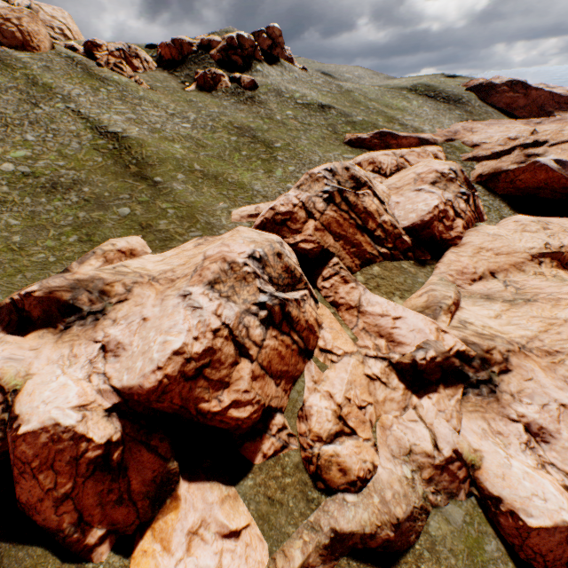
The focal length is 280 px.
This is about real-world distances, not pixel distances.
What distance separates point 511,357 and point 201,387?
72.0ft

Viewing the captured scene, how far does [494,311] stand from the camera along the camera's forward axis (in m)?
24.6

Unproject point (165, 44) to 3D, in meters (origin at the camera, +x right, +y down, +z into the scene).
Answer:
(-26.09, -52.66, 62.53)

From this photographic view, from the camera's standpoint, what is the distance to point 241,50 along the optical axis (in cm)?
6178

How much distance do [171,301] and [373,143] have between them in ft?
156

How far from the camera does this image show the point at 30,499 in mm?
13375

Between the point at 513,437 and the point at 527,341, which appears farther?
the point at 527,341

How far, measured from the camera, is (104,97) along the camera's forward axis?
143ft

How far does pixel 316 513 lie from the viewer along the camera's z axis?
50.6 ft

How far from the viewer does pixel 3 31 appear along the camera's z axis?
44.7m

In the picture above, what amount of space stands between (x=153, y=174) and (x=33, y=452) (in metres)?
30.1

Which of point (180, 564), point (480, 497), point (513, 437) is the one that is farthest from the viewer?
point (513, 437)

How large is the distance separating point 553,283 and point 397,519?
25.5m

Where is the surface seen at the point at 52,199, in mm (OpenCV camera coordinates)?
(-23544, -8631, 28922)

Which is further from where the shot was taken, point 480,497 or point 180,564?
point 480,497

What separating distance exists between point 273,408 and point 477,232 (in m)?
30.6

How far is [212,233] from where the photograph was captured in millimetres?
29875

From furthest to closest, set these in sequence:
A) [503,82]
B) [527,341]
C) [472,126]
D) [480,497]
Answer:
[503,82], [472,126], [527,341], [480,497]

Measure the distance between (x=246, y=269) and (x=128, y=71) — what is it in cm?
5574

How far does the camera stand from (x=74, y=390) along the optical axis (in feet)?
49.2

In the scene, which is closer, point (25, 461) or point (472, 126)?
point (25, 461)

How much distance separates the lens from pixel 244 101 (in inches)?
2190

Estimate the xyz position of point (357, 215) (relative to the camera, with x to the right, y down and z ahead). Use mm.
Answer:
(7553, -7095, 29297)
